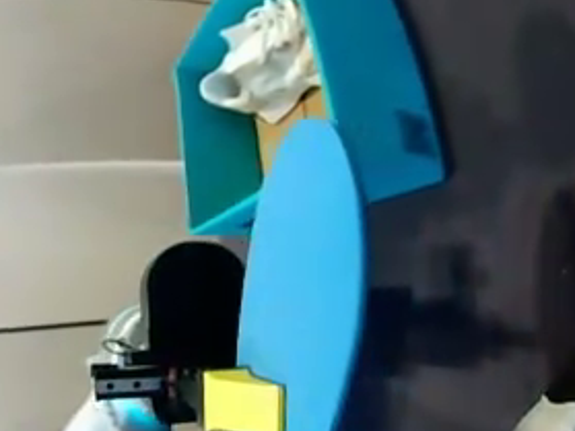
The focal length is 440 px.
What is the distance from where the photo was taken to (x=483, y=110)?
378mm

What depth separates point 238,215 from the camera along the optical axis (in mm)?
524

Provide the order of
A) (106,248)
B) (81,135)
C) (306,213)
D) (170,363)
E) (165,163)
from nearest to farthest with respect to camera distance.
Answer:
(306,213)
(170,363)
(106,248)
(81,135)
(165,163)

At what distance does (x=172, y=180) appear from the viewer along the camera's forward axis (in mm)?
1903

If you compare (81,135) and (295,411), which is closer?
(295,411)

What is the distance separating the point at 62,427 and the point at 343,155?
69.37 inches

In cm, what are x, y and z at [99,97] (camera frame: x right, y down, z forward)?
(-76.3, -54.5, 171.9)

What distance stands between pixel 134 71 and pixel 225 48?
132.7cm

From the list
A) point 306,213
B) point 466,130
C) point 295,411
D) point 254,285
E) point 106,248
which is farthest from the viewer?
point 106,248

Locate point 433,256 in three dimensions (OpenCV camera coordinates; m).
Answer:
(0.153, 0.034, 0.433)

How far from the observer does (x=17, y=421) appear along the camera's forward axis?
4.265ft

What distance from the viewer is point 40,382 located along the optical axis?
4.311ft

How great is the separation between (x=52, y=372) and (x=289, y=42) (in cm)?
141.7

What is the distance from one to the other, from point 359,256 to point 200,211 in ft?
1.78

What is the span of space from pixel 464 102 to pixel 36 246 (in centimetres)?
153.3

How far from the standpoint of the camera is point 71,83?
5.385 feet

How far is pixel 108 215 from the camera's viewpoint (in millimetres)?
1653

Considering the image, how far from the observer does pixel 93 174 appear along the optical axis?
1.74 m

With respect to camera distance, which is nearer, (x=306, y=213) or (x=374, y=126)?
(x=306, y=213)

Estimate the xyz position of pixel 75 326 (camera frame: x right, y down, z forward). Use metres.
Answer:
(-0.740, 0.375, 1.350)

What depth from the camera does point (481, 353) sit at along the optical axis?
0.37 meters

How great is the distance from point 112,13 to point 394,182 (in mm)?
1718
